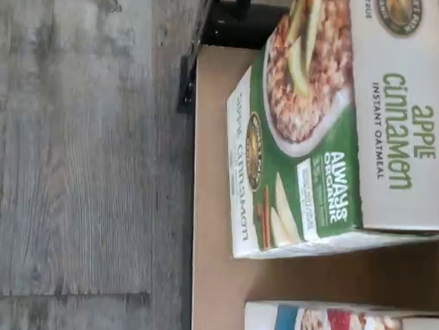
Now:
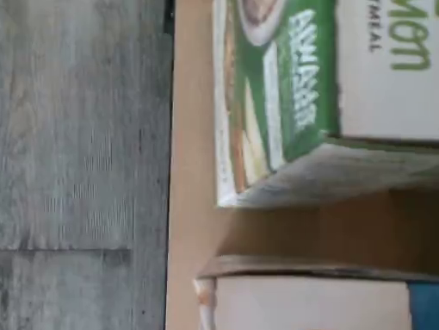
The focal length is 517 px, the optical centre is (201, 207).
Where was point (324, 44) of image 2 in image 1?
[351, 174]
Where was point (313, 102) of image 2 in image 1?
[345, 207]
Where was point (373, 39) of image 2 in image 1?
[379, 171]
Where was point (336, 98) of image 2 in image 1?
[360, 206]
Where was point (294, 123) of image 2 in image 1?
[329, 216]
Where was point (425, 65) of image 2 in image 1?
[408, 186]
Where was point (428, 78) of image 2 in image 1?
[411, 193]
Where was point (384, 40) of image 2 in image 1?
[385, 171]
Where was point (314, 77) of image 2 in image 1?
[345, 192]
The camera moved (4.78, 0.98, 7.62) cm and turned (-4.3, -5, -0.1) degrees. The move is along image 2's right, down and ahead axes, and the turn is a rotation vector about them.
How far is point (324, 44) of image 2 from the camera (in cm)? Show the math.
Match in image 1: (351, 174)
Lens distortion: small
Without the rotation = (351, 174) rotated by (4.3, 5, 0.1) degrees = (403, 133)
Disparity in y = 133 - 44 = 89 px
Pixels from centre = 133 - 207 = -74 px
Depth = (focal length * move down - pixels from centre * move ahead) / disparity = (517 * 0.98 - (-74) * 7.62) / 89 = (506.66 - (-563.88)) / 89 = 1070.54 / 89 = 12.0 cm
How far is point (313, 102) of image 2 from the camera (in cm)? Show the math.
Match in image 1: (345, 207)
Lens distortion: small
Without the rotation = (345, 207) rotated by (4.3, 5, 0.1) degrees = (396, 168)
Disparity in x = 396 - 313 = 83 px
Pixels from centre = 396 - 201 = 195 px
Depth = (focal length * move right - pixels from centre * move ahead) / disparity = (517 * 4.78 - 195 * 7.62) / 83 = (2471.26 - 1485.9) / 83 = 985.36 / 83 = 11.9 cm
